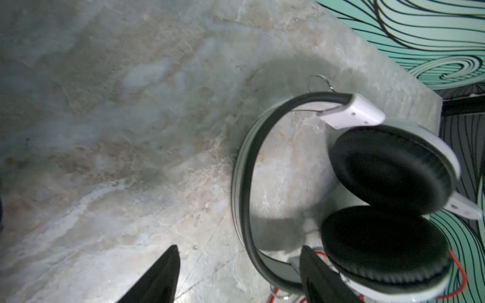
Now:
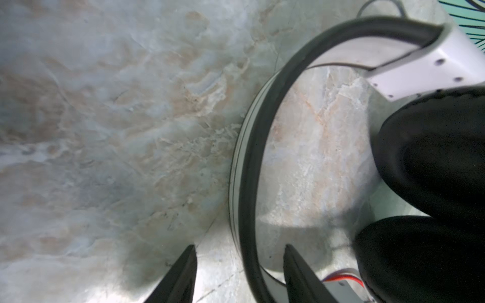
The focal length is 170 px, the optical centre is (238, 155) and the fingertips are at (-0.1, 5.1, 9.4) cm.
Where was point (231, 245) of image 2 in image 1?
[234, 234]
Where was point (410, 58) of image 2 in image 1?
[338, 110]
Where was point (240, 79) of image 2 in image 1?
[235, 124]
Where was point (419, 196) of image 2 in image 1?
[362, 192]
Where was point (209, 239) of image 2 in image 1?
[219, 231]
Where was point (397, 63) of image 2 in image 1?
[333, 111]
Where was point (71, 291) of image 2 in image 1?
[139, 266]
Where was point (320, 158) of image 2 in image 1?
[292, 169]
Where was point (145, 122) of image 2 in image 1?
[178, 159]
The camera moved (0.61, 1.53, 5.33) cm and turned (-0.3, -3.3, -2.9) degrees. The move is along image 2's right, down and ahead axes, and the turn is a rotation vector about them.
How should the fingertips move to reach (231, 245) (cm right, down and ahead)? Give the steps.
Match in image 1: (234, 234)
Lens distortion: small, but non-square pixels can throw off triangulation
Depth by eye ~ 10.6 cm
Right of the camera ~ -0.5 cm
Down from the camera ~ 5.2 cm
Offset = (right, down, depth) - fingertips = (-0.5, 5.2, 10.6) - (-0.1, 5.1, 9.4) = (-0.4, 0.1, 1.2) cm
Between the fingers? maybe
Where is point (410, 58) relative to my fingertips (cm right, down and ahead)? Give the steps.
Match in image 1: (338, 110)
Lens distortion: small
With the camera's turn undone = (338, 110) rotated by (0.3, 3.3, 2.9) degrees = (354, 113)
Disparity in x = 354 - 410 = -56 px
Pixels from centre = 354 - 238 = 116 px
Depth = (focal length * move right - pixels from centre * move ahead) / disparity = (170 * 0.61 - 116 * 5.33) / (-56) = (103.7 - 618.28) / (-56) = -514.58 / (-56) = 9.2 cm
Right of the camera ~ 9.3 cm
Down from the camera ~ -4.9 cm
Offset = (right, down, depth) - fingertips = (9.3, -4.9, 9.2) - (-0.1, 5.1, 9.4) = (9.4, -10.0, -0.2) cm
Between the fingers? no
